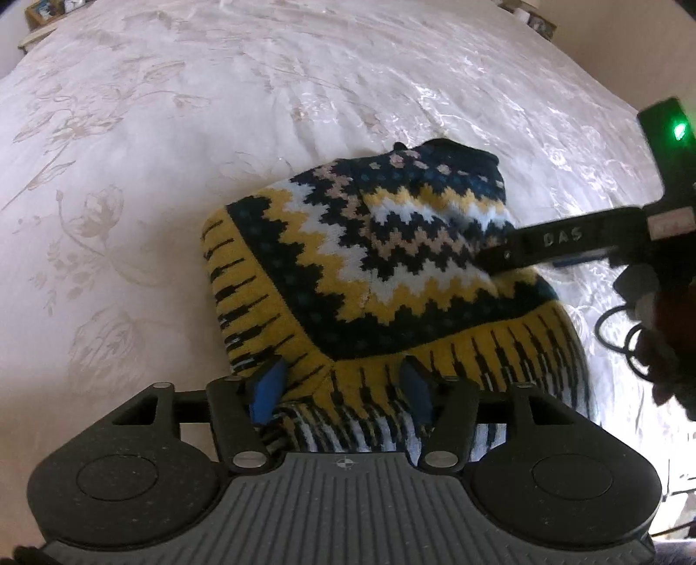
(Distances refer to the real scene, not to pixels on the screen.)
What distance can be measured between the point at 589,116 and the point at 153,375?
76.5cm

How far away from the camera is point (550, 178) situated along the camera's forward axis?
0.959 feet

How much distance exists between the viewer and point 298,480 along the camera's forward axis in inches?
2.17

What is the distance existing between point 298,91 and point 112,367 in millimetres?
277

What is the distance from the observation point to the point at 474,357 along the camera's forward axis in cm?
14.9

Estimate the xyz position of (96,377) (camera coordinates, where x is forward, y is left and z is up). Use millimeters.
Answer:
(127, 129, -45)

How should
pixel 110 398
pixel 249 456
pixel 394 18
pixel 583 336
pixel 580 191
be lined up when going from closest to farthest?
pixel 249 456
pixel 110 398
pixel 583 336
pixel 580 191
pixel 394 18

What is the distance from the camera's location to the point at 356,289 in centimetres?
15.7

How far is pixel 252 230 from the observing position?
0.530 feet

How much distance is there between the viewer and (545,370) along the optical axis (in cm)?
14.5

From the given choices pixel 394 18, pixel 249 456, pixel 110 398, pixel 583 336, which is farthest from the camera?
pixel 394 18

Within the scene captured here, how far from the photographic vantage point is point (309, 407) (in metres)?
0.129

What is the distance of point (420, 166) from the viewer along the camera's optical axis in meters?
0.200

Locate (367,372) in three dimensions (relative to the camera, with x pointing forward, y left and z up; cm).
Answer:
(14.2, -1.0, -3.6)

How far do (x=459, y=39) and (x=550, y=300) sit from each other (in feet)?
1.853

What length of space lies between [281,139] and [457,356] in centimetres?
20.0

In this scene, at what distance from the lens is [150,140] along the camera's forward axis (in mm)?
205

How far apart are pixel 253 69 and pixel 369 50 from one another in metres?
0.169

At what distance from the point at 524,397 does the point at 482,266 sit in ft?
0.357

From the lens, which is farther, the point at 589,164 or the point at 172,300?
the point at 589,164

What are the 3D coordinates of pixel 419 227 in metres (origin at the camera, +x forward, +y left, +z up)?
(0.179, -0.042, 0.036)

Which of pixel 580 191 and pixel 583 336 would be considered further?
pixel 580 191
